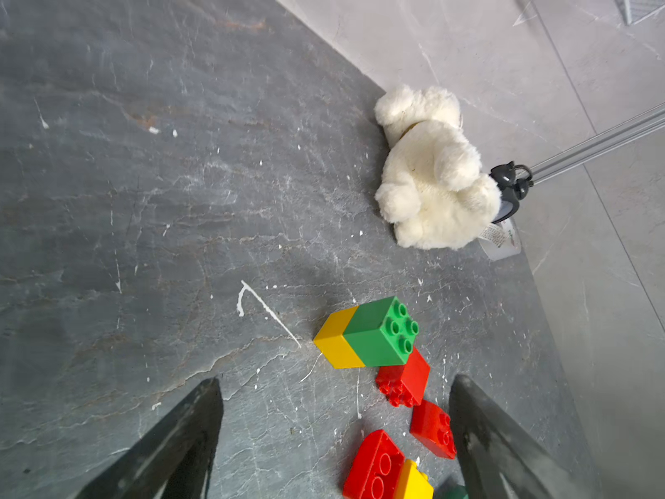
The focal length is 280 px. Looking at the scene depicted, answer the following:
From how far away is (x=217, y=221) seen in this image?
22.1 cm

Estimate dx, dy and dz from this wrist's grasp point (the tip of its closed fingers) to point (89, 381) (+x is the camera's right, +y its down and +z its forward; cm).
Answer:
(-12.9, 1.8, 5.4)

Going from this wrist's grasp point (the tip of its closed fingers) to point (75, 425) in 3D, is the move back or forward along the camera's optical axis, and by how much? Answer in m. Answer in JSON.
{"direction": "forward", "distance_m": 0.046}

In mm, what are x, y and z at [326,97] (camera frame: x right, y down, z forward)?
(-8, -194, 372)

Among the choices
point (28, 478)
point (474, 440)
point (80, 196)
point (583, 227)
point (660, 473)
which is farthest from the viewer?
point (583, 227)

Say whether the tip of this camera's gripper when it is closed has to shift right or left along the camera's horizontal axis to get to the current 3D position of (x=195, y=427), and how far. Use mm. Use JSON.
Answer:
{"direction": "left", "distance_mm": 40}

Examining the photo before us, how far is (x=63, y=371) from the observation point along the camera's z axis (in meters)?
0.146

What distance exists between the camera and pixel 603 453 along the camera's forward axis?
615mm

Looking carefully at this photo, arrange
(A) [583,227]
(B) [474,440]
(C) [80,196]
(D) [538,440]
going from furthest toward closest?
(A) [583,227] > (D) [538,440] > (C) [80,196] > (B) [474,440]

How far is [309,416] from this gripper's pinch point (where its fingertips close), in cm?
14.3

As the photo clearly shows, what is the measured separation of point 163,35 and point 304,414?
32.4 cm

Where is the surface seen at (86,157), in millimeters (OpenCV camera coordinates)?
(-158, -56, 179)

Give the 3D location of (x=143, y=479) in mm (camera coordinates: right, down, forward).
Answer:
(-40, 46, 62)

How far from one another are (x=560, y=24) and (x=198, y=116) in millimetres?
598

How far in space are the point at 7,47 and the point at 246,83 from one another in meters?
0.167

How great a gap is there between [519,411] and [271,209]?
18.49 inches

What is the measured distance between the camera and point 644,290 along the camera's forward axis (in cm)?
60.7

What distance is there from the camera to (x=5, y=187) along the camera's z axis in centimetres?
15.2

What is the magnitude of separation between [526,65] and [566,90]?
134 mm

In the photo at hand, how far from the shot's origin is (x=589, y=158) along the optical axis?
703mm

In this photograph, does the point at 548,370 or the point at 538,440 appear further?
the point at 548,370

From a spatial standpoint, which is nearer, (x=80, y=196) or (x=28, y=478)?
(x=28, y=478)

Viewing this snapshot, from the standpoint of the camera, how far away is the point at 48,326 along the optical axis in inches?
5.79

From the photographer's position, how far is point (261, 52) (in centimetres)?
31.7

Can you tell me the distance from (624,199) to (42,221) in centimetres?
100.1

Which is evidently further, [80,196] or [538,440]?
[538,440]

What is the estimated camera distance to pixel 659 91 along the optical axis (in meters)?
0.577
